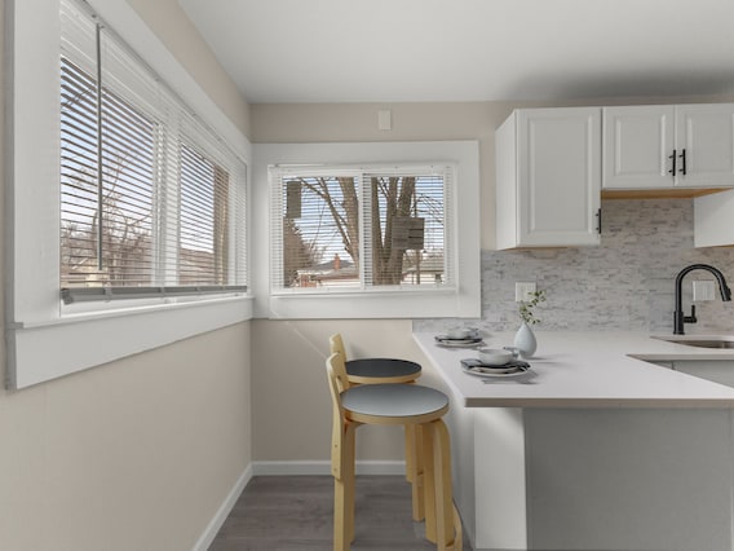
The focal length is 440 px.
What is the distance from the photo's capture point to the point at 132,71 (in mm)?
1408

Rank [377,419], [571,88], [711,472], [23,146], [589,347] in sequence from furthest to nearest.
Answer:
[571,88] > [589,347] > [377,419] > [711,472] > [23,146]

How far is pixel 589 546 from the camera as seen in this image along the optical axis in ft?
4.23

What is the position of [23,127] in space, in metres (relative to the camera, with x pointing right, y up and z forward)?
(-0.72, 0.31, 0.91)

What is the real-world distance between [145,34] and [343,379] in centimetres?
153

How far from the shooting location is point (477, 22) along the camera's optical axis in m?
1.96

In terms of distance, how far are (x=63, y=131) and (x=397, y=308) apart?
2.02 m

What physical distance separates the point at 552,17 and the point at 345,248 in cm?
160

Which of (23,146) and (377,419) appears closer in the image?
(23,146)

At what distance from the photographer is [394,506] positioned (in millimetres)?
2360

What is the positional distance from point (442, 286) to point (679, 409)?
62.4 inches

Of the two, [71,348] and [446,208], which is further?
[446,208]

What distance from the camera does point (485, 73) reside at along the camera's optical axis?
2446 mm

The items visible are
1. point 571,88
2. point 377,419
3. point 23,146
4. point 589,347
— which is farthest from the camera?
point 571,88

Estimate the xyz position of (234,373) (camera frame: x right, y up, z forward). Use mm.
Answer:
(-743, -546, 2462)

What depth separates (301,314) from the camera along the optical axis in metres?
2.78

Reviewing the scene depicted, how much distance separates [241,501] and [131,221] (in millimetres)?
1749

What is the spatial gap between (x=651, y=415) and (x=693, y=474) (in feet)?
0.63

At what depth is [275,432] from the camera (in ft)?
9.15

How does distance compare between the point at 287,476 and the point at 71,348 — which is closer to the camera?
the point at 71,348

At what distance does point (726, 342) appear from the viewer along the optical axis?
8.19 ft

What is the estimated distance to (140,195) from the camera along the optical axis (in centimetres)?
147

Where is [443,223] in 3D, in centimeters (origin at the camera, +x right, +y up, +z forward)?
(48, 33, 279)
